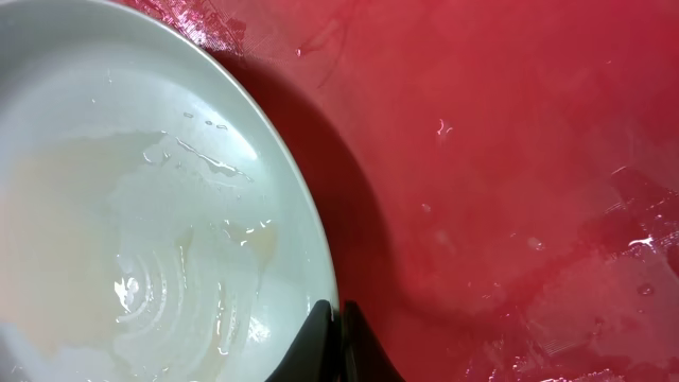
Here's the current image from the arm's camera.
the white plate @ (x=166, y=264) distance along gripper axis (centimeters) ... 2.5
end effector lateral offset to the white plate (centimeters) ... 5.9 to the left
